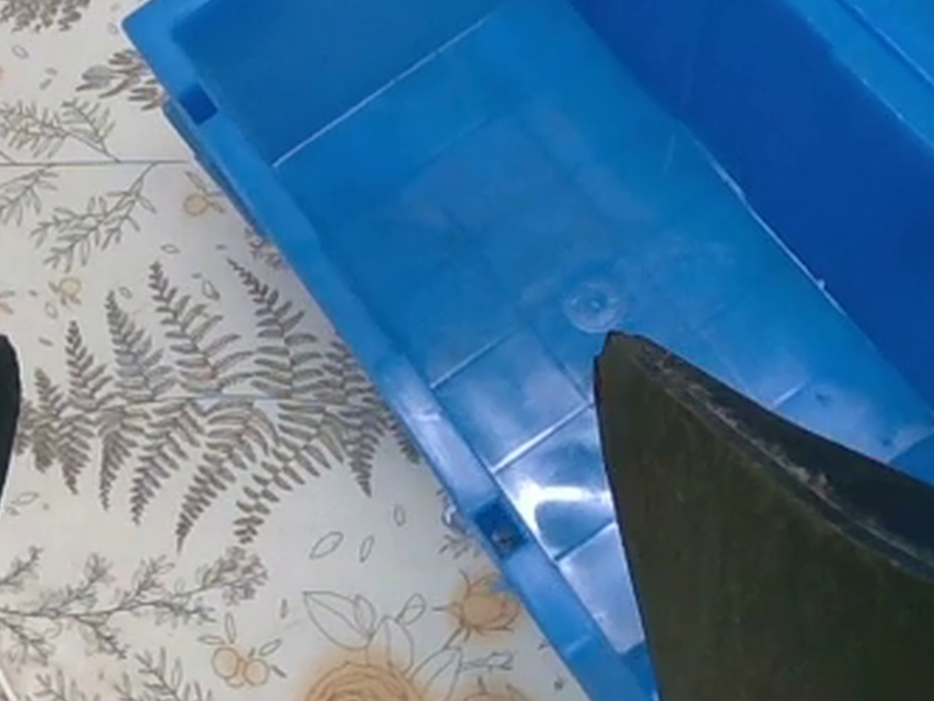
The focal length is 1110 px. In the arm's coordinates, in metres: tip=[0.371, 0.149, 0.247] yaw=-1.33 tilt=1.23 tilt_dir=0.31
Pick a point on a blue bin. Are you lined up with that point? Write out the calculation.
Blue bin: at (758, 32)
Spot straight below the gripper: (449, 521)
Error right in the picture ≈ 0.096 m
Error up in the picture ≈ 0.119 m
Picture right, in the arm's axes = (cos(yaw), sin(yaw)) = (cos(-1.33), sin(-1.33)) = (0.238, -0.971)
Picture up, in the arm's axes = (-sin(yaw), cos(yaw)) = (0.971, 0.238)
Move = error right × picture right + error up × picture up = 0.096 × (0.238, -0.971) + 0.119 × (0.971, 0.238) = (0.138, -0.065) m
Goal = tip + move = (0.371, 0.149) + (0.138, -0.065) = (0.509, 0.084) m
Length of the move = √(0.138² + (-0.065)²) = 0.153 m
Lined up (within 0.02 m)? 0.153 ≥ 0.02, so no
